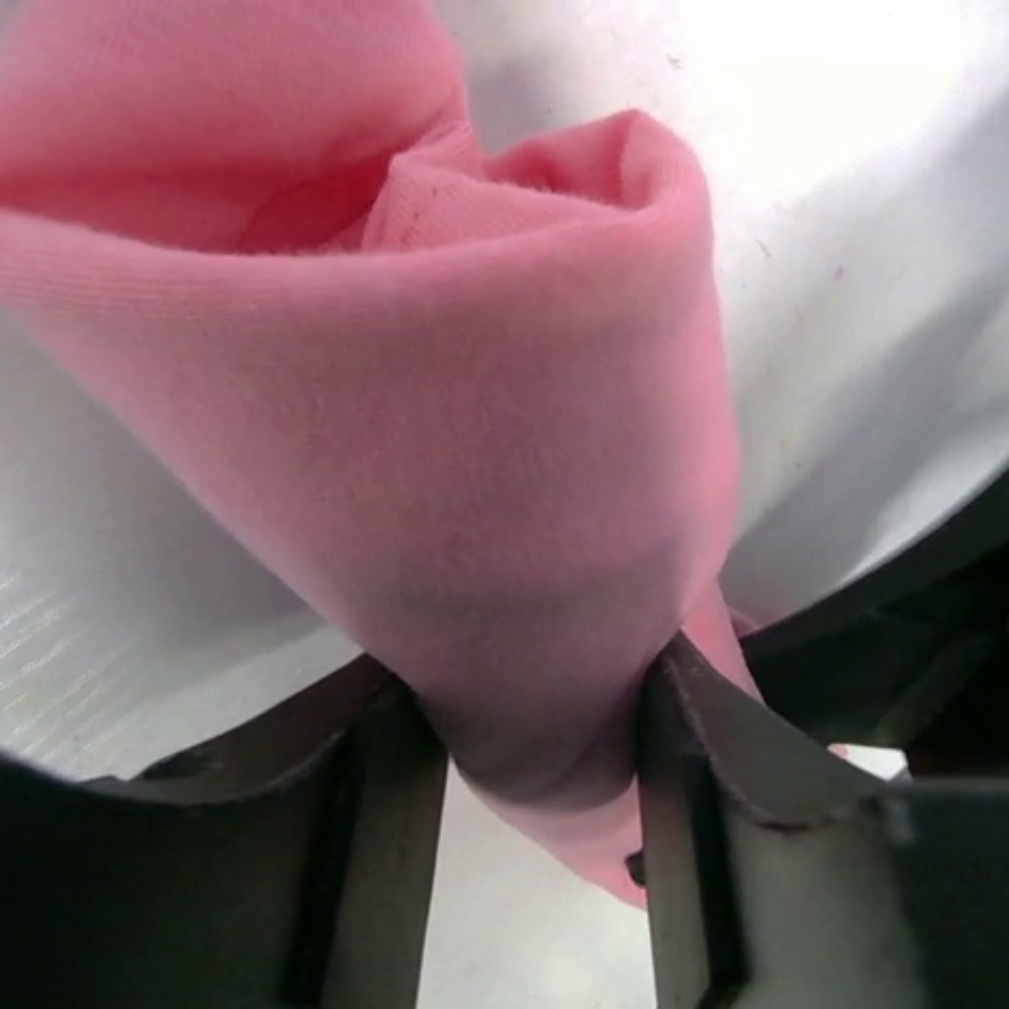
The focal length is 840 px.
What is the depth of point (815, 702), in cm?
20.3
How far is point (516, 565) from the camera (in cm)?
10.2
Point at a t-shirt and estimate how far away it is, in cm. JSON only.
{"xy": [390, 387], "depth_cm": 8.4}
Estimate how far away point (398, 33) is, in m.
0.101
